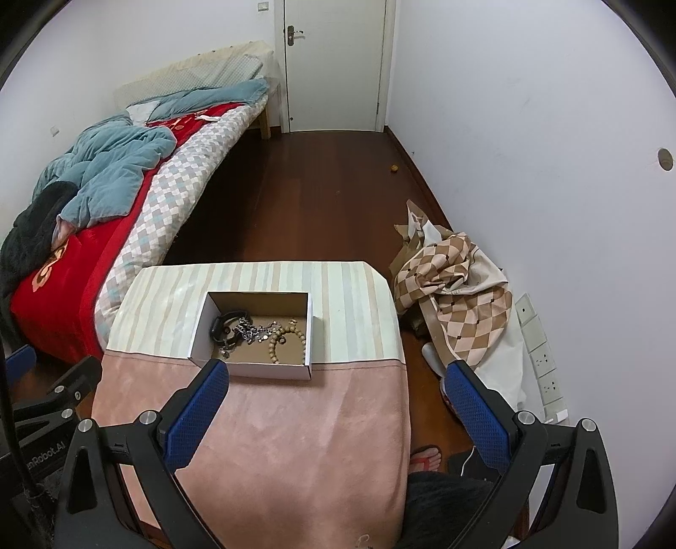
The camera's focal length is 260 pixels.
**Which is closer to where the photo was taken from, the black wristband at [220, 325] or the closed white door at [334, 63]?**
the black wristband

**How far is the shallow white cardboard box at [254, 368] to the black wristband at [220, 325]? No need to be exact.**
12 cm

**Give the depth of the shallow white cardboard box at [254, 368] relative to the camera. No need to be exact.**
35 cm

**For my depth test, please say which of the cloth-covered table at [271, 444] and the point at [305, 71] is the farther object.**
the point at [305, 71]

